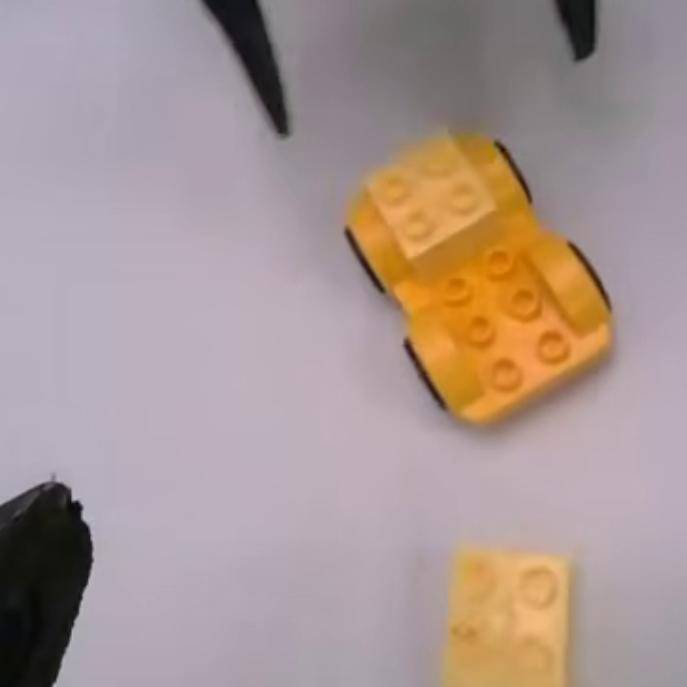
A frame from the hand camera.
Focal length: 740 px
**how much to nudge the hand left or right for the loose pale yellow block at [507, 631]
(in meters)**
0.019 m right

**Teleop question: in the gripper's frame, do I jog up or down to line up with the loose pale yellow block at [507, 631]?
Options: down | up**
down

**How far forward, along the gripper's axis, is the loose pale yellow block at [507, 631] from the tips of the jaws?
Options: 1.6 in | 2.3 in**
2.3 in

